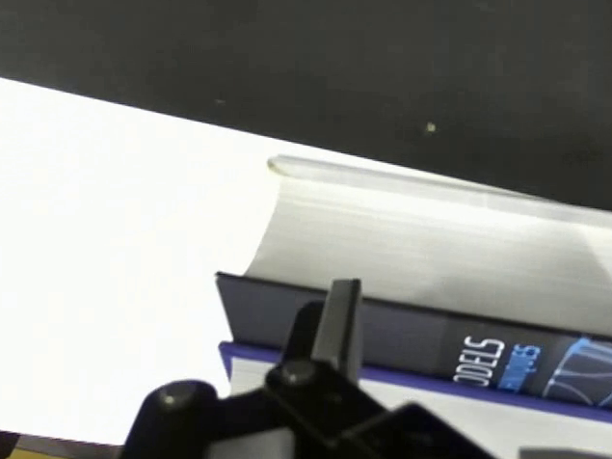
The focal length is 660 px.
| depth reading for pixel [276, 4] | 17 cm |
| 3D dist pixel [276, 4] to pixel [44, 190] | 14 cm |
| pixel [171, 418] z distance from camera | 11 cm |
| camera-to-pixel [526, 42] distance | 16 cm |
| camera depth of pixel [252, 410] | 11 cm |
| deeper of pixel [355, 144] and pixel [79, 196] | Pixel [79, 196] |
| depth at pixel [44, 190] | 26 cm |
